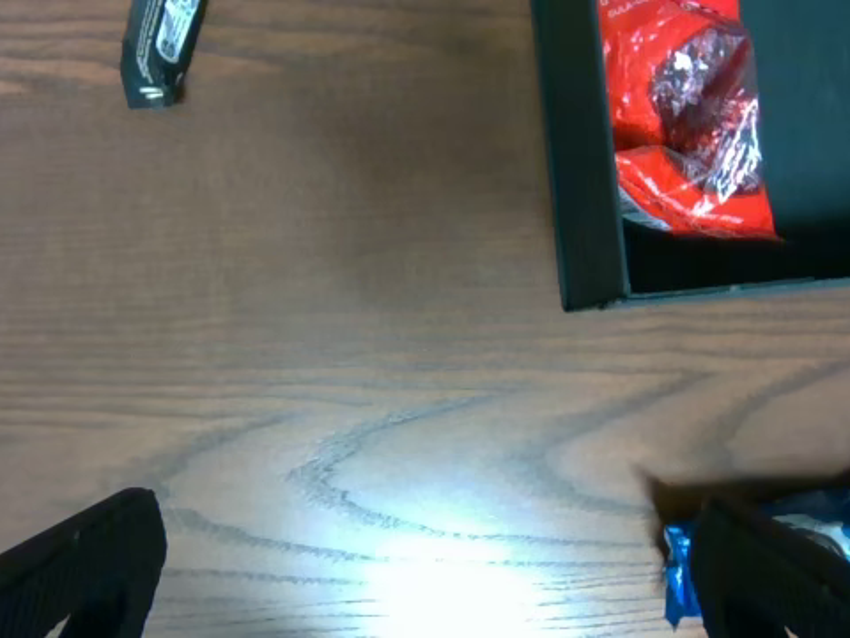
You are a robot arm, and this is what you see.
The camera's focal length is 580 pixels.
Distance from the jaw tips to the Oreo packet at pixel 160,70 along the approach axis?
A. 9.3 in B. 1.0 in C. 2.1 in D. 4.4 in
A. 9.3 in
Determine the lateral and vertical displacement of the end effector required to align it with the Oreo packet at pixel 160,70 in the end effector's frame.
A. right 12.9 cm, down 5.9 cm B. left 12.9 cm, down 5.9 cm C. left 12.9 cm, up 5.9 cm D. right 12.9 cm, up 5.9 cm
C. left 12.9 cm, up 5.9 cm
